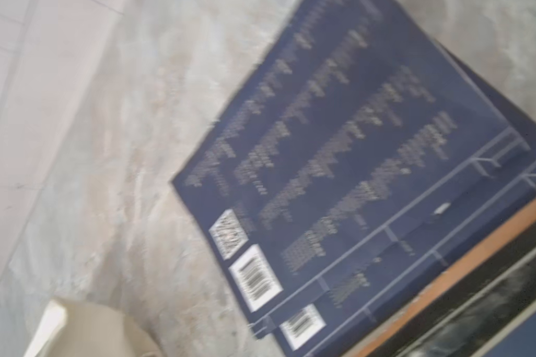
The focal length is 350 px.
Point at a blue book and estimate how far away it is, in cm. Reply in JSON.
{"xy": [356, 131], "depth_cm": 20.0}
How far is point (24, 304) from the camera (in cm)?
60.5
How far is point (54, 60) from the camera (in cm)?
42.9
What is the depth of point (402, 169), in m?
0.19
